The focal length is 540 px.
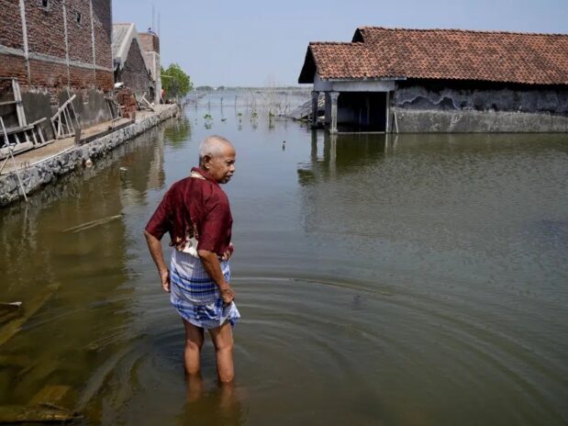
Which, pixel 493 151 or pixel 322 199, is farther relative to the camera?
pixel 493 151

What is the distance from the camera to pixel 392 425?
3.18 meters

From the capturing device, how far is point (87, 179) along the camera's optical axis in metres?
12.0

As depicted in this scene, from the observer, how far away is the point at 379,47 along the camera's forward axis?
2268 cm

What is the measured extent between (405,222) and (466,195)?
262 cm

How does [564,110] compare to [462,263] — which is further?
[564,110]

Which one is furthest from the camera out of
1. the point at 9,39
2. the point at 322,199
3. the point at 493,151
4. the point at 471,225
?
the point at 493,151

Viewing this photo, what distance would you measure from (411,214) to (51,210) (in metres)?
5.87

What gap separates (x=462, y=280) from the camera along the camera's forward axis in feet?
18.6

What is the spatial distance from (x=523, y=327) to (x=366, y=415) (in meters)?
2.01

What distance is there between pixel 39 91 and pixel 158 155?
3710 millimetres

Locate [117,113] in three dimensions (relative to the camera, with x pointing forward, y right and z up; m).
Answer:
(24.63, -7.64, 4.58)

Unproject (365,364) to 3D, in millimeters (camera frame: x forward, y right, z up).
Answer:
(3909, 592, -1100)

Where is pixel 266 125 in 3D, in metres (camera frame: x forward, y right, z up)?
(28.39, -0.92, 4.63)

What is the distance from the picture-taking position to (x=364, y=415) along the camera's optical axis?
10.8 ft

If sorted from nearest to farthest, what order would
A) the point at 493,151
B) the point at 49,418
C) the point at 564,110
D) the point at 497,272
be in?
the point at 49,418 < the point at 497,272 < the point at 493,151 < the point at 564,110

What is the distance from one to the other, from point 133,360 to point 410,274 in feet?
10.4

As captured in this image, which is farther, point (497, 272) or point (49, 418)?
point (497, 272)

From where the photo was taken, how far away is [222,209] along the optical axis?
9.79 feet

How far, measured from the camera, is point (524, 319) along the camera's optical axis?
4714 mm

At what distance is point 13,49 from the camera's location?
1242cm

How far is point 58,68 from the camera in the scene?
16.1 m

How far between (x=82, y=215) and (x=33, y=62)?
24.1ft
